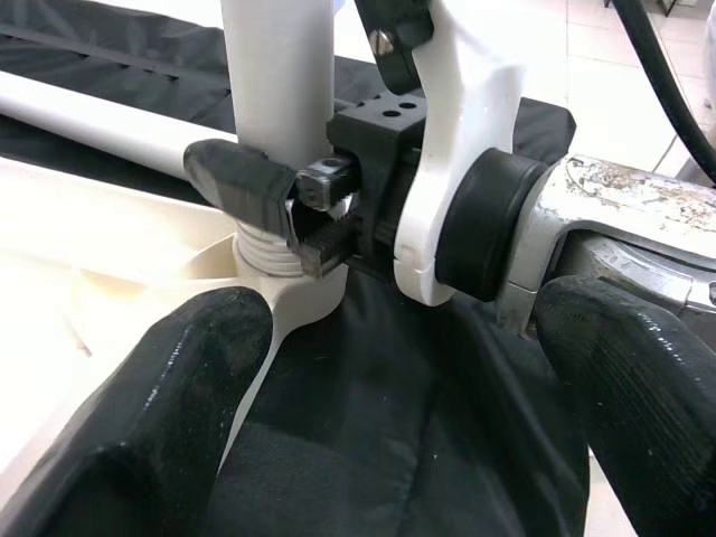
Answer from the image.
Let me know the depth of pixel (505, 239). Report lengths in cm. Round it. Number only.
12
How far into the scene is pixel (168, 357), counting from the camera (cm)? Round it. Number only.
7
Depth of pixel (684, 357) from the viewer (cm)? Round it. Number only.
6
